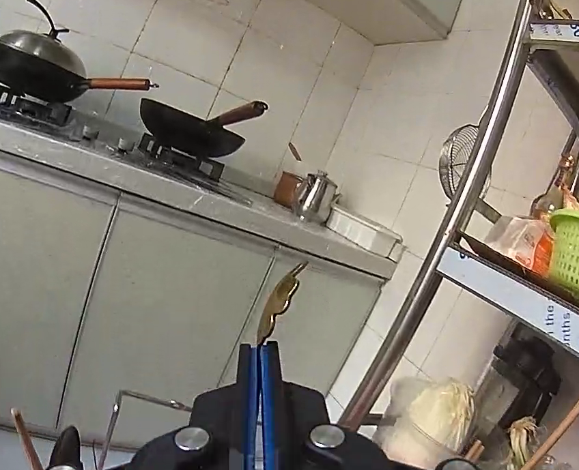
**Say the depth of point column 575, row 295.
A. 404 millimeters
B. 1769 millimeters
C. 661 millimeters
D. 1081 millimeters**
A

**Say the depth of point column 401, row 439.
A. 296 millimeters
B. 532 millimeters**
B

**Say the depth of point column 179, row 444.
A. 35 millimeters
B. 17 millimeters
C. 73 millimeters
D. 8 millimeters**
C

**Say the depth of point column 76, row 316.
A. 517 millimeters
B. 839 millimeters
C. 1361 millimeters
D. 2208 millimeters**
B

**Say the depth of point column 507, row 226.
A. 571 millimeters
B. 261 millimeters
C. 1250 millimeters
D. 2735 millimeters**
A

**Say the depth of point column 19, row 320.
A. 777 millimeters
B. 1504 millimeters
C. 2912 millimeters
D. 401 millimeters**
A

